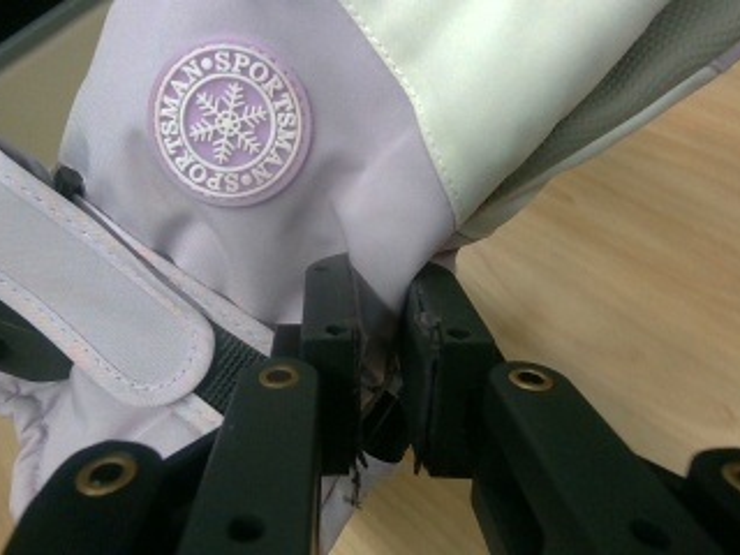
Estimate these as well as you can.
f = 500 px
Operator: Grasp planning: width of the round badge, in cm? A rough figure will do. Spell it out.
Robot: Three centimetres
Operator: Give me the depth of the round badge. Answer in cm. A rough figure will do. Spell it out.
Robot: Nine centimetres
